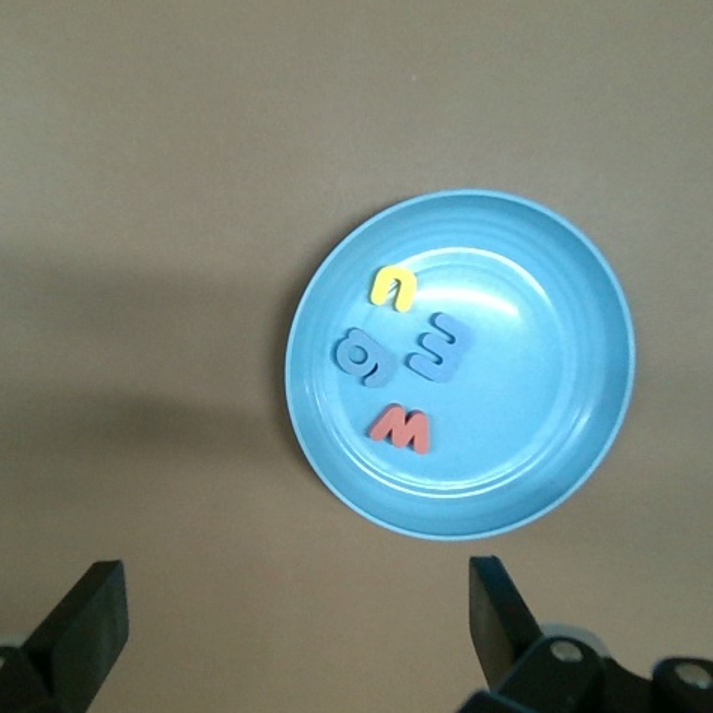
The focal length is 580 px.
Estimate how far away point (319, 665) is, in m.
0.371
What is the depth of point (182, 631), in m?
0.361
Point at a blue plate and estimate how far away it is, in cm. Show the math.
Pixel: (452, 412)
Opposite edges: (333, 491), (585, 239)
Span in the image = sqrt((585 - 333)^2 + (491 - 239)^2) = 356 px
Actual span ≈ 19.6 cm
Depth = focal length * actual span / span in the image = 580 * 19.6 / 356 = 31.9 cm
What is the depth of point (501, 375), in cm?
34.4
